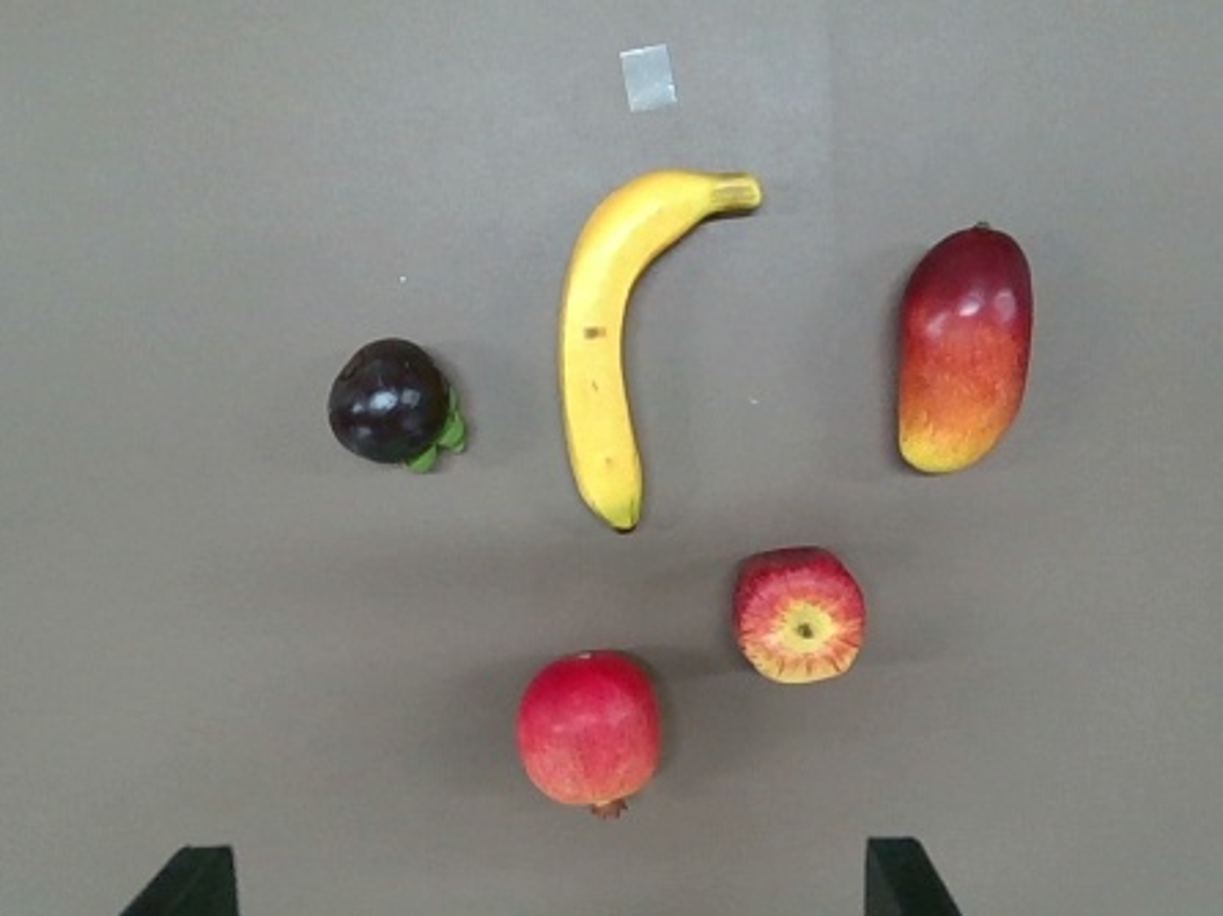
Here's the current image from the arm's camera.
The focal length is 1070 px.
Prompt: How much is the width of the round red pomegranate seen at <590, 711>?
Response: 7.3 cm

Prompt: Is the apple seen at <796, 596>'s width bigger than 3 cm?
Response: Yes

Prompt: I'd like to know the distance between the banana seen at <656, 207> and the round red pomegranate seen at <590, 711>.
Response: 25.2 cm

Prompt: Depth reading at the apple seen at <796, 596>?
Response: 52.3 cm

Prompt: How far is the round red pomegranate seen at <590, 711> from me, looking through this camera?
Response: 53.6 cm

